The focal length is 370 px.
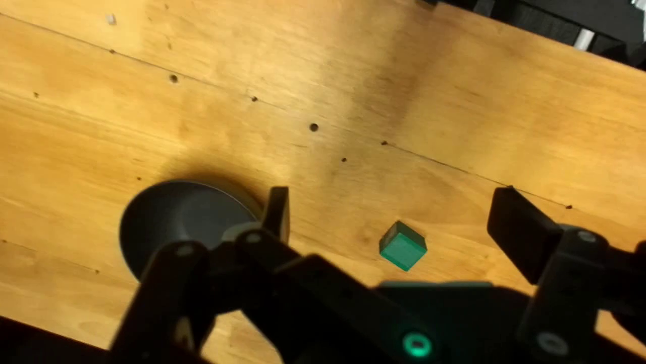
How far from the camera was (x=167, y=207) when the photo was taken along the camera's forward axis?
0.442 metres

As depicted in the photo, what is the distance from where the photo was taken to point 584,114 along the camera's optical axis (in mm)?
369

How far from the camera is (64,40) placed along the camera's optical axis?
415 millimetres

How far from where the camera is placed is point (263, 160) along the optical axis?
43.1 cm

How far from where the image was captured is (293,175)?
431 mm

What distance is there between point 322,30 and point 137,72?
8.44 inches

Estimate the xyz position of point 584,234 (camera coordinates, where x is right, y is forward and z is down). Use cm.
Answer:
(8.1, 11.6, 1.6)

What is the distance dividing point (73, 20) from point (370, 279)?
0.451m

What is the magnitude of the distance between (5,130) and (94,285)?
0.766 ft

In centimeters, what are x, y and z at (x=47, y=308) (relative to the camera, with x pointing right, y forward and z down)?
(-41.8, 55.7, 18.7)

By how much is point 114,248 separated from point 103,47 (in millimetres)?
259

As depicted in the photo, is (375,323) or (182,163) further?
(182,163)

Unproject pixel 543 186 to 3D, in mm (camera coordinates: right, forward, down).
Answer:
(234, 397, 3)

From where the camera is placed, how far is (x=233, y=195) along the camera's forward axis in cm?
41.4

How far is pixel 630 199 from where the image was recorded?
0.390 meters

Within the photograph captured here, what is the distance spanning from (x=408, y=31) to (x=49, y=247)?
1.790 feet

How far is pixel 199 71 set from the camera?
0.406m

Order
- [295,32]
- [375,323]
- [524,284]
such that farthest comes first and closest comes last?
[524,284] > [295,32] > [375,323]

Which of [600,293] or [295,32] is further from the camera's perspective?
[295,32]

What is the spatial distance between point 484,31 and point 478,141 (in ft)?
0.353

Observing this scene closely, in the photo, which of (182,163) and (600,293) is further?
(182,163)

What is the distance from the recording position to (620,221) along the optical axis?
0.399 metres

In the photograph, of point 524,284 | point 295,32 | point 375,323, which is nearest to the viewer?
point 375,323
